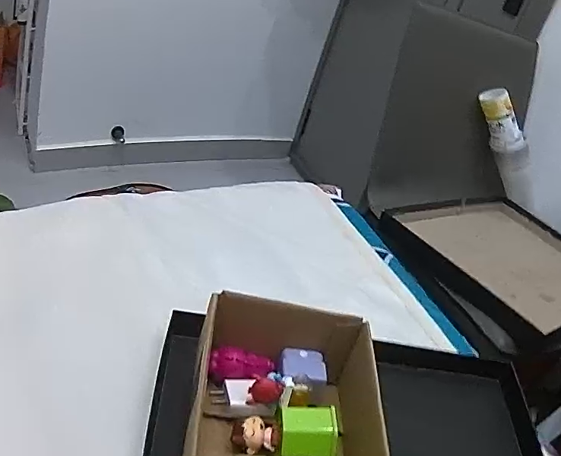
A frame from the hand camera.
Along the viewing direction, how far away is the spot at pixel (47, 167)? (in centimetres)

161.0

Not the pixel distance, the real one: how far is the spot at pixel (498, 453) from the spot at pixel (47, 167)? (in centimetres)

148.7

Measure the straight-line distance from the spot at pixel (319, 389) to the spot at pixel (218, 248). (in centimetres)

27.9

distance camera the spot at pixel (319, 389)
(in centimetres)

51.2

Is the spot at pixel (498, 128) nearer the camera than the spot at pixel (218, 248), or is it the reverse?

spot at pixel (218, 248)

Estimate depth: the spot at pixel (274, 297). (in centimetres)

67.8

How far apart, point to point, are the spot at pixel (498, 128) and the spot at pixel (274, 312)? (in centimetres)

73.4

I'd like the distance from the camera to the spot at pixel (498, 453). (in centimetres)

53.6

